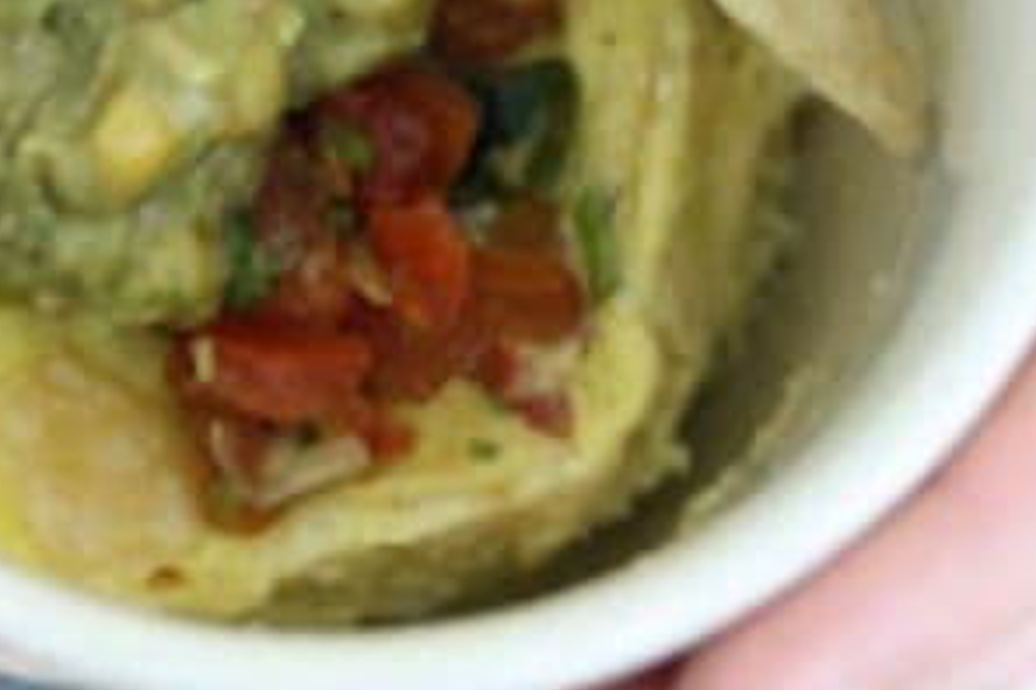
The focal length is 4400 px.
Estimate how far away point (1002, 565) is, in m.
0.21
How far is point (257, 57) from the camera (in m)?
0.24
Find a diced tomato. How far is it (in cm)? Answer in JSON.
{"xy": [271, 369], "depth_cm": 24.4}
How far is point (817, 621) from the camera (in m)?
0.21
